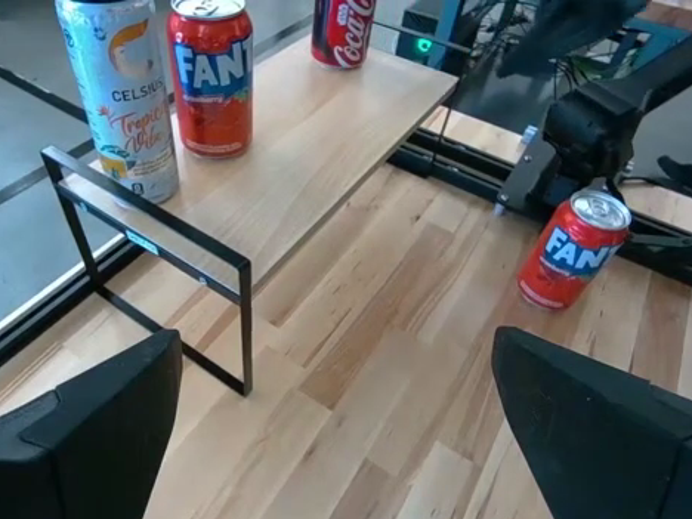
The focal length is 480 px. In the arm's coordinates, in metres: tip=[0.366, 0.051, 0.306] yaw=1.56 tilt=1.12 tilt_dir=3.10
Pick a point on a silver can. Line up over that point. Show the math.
Silver can: pixel (121, 89)
Where the gripper would land: below the picture
Error right in the picture ≈ -0.117 m
Error up in the picture ≈ 0.230 m
Picture right, in the arm's axes = (cos(yaw), sin(yaw)) = (cos(1.56), sin(1.56)) = (0.011, 1.000)
Picture up, in the arm's axes = (-sin(yaw), cos(yaw)) = (-1.000, 0.011)
Move = error right · picture right + error up · picture up = -0.117 · (0.011, 1.000) + 0.230 · (-1.000, 0.011) = (-0.231, -0.114) m
Goal = tip + move = (0.366, 0.051) + (-0.231, -0.114) = (0.135, -0.063) m
Length of the move = √((-0.231)² + (-0.114)²) = 0.258 m
Lined up before moving (within 0.02 m)? 0.258 ≥ 0.02, so no
